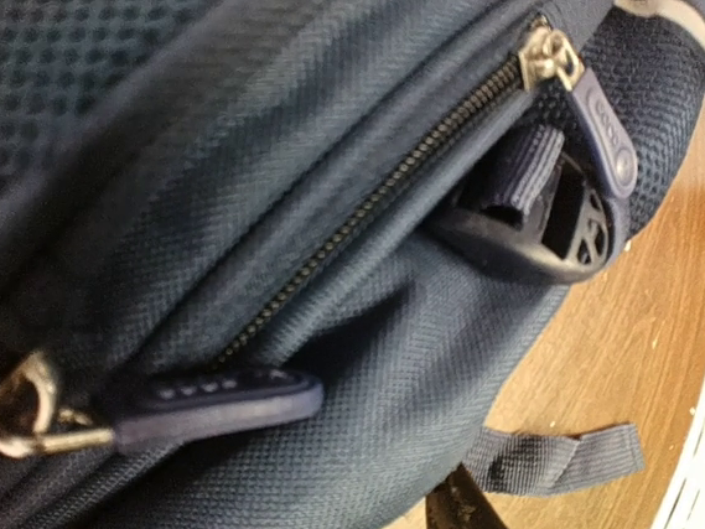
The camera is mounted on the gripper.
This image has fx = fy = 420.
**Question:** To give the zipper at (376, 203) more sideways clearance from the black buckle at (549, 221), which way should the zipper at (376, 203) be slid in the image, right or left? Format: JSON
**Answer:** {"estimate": "left"}

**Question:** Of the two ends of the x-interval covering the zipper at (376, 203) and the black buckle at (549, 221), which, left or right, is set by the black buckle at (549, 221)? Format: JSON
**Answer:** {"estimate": "right"}

